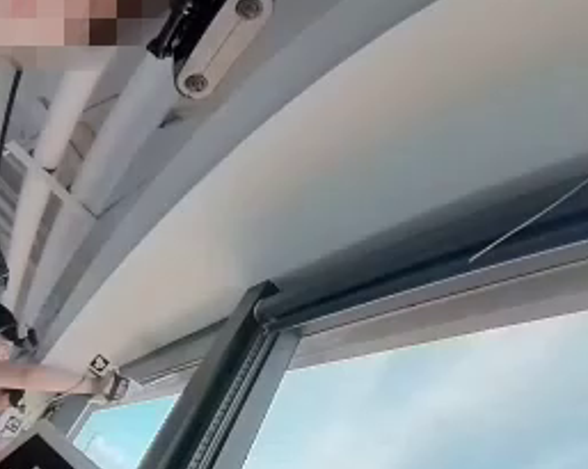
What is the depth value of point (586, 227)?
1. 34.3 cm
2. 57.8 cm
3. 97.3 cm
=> 1.
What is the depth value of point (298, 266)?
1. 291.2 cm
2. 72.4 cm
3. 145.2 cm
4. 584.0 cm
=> 2.
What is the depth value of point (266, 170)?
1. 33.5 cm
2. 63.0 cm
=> 2.
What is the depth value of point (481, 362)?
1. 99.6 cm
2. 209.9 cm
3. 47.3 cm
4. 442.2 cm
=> 3.
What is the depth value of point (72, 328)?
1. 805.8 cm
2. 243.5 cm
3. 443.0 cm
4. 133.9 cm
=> 4.
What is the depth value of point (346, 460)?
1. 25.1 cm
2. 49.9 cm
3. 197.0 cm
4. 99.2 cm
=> 2.
